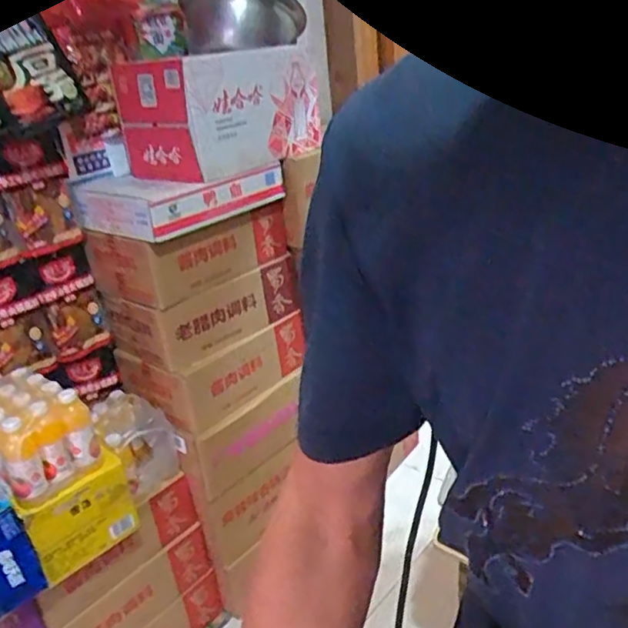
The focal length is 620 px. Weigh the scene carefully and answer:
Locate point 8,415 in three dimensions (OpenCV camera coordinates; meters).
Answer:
(-0.524, 0.173, 1.055)

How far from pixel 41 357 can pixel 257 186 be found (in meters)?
0.566

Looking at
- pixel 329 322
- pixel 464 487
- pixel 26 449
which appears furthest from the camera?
pixel 26 449

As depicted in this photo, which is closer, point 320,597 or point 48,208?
point 320,597

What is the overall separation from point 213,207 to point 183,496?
63.6 cm

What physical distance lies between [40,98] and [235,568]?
3.565 ft

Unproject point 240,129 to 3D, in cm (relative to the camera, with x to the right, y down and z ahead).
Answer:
(-14.9, -37.5, 125.0)

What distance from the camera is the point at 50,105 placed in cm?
116.9

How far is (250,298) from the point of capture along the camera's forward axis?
4.528 feet

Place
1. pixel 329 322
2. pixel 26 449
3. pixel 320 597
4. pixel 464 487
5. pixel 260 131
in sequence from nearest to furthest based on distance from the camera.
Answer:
pixel 464 487
pixel 329 322
pixel 320 597
pixel 26 449
pixel 260 131

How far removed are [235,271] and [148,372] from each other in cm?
29.3

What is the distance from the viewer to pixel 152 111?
123.1 centimetres

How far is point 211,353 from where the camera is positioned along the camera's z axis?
1318mm

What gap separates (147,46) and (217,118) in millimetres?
261

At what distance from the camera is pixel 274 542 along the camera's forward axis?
0.420 metres

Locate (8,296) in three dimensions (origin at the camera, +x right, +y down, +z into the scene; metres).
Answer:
(-0.584, -0.033, 1.177)

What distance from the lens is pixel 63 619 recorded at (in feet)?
3.892

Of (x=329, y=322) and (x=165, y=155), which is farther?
(x=165, y=155)

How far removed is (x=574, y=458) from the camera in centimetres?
25.5

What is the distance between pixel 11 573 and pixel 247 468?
20.65 inches

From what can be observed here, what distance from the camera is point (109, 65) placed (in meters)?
1.252

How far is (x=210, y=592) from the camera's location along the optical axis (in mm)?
1460

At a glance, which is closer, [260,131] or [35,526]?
[35,526]
